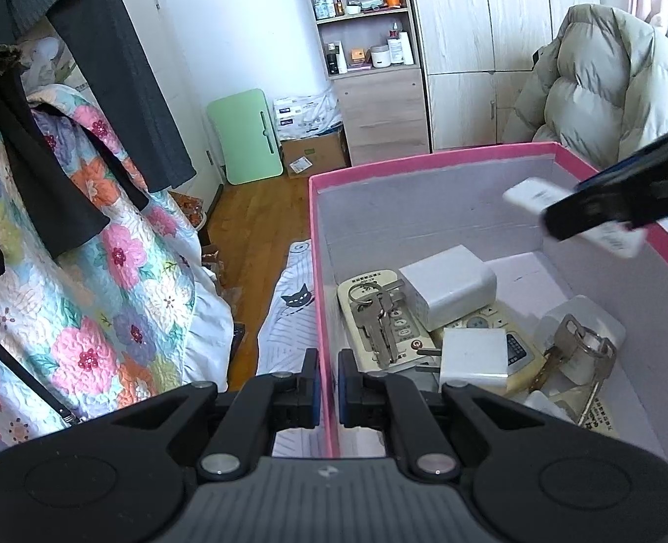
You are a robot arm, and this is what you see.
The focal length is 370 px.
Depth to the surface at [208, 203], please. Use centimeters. About 207.0 centimeters from the camera.
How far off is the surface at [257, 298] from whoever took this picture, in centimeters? Estimated at 141.6 centimeters.
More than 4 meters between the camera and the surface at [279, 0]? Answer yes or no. no
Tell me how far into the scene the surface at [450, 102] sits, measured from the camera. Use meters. 1.673 meters.
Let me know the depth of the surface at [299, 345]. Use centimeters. About 26.7 centimeters from the camera.
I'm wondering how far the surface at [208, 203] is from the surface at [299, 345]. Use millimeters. It's about 1995 millimeters.
